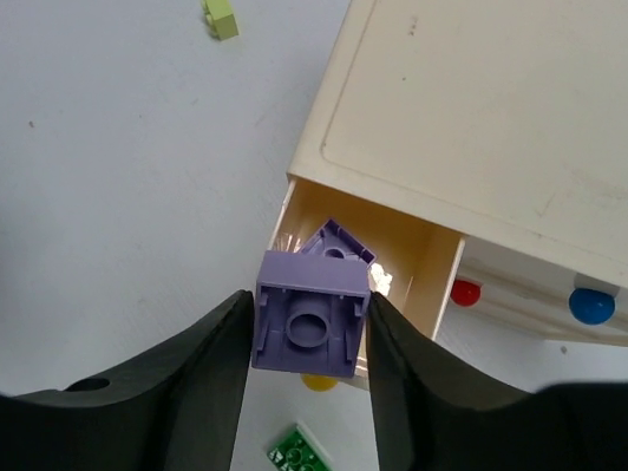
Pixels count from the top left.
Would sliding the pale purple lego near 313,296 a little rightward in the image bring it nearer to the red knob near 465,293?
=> yes
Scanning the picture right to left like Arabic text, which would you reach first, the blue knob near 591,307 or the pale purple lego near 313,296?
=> the blue knob
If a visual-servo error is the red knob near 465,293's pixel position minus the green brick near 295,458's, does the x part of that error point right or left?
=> right
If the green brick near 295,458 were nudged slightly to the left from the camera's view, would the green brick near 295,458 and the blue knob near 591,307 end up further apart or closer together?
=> further apart
